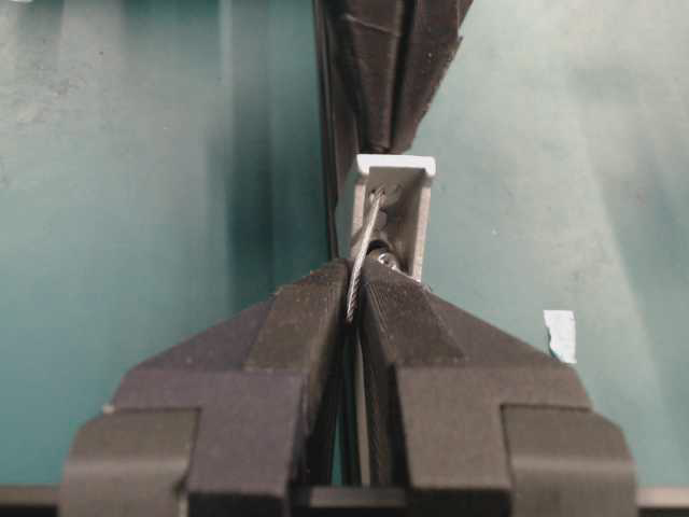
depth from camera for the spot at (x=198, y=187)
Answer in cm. Approximately 21.4 cm
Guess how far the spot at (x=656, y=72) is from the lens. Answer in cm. Approximately 27.7 cm
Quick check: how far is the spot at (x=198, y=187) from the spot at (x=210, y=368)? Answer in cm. Approximately 11.9 cm
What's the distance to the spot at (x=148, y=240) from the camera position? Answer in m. Approximately 0.203 m
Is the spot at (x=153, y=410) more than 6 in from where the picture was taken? No
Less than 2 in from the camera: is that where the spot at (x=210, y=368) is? No
